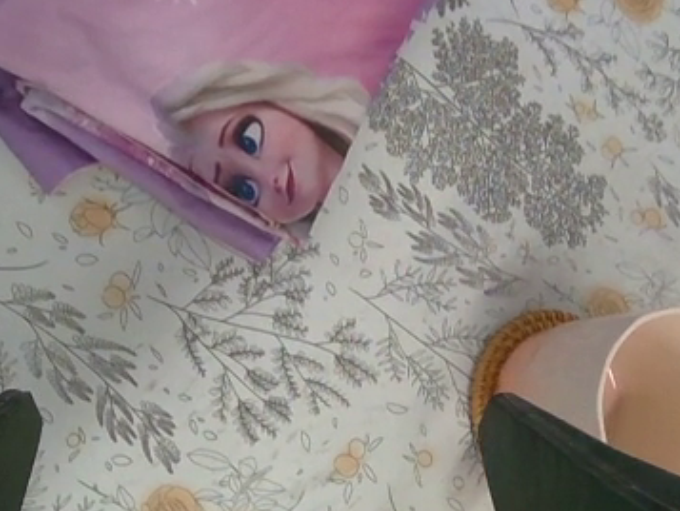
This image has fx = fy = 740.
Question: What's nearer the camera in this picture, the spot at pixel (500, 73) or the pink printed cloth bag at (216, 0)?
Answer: The pink printed cloth bag at (216, 0).

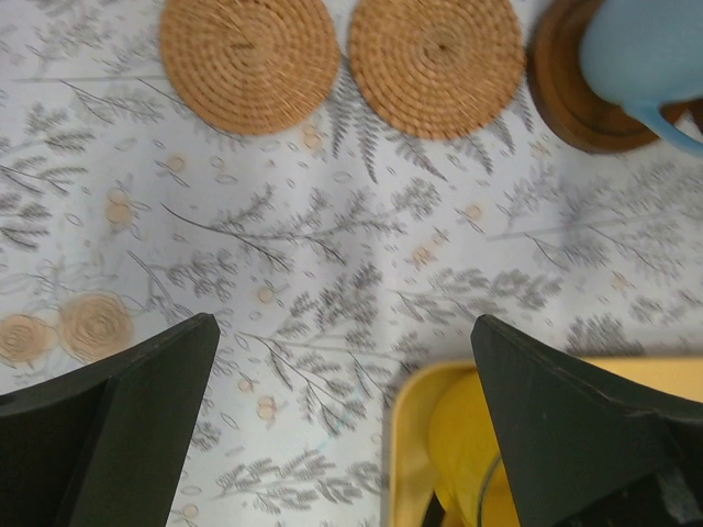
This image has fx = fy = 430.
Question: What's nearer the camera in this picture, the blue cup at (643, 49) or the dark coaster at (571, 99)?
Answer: The blue cup.

